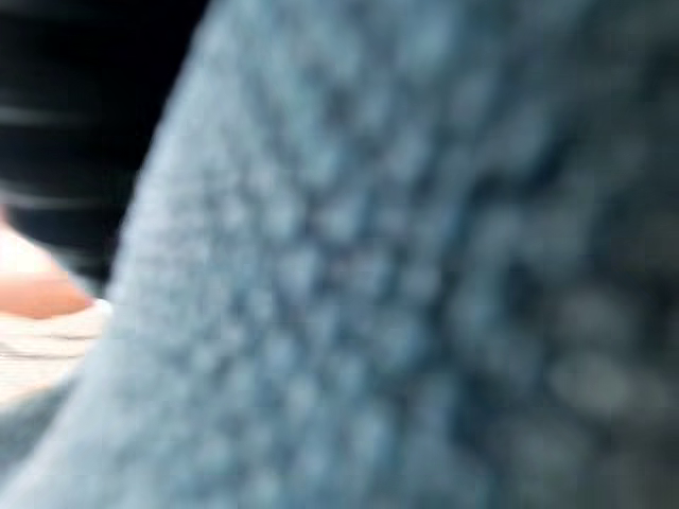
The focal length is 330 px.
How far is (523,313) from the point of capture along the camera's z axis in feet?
0.112

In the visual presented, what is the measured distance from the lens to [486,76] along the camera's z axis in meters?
0.037

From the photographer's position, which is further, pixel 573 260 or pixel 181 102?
pixel 181 102

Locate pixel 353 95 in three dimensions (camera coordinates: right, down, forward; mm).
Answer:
(4, -22, 42)

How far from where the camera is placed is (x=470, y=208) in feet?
0.121

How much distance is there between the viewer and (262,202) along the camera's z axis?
0.045 meters

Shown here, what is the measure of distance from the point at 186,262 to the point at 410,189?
33 mm

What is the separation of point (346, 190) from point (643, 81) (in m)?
0.030

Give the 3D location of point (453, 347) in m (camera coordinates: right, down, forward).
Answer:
(0.014, 0.008, 0.036)

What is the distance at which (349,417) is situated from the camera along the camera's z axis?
36 millimetres

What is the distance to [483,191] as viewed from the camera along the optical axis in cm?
3.7

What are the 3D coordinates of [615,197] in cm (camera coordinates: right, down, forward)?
(2.8, -0.7, 3.2)

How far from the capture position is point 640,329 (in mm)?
30

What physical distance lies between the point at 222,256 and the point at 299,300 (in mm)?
13

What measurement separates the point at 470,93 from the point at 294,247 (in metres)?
0.027

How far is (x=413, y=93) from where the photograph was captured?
39mm

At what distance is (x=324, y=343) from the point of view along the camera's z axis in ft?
0.131
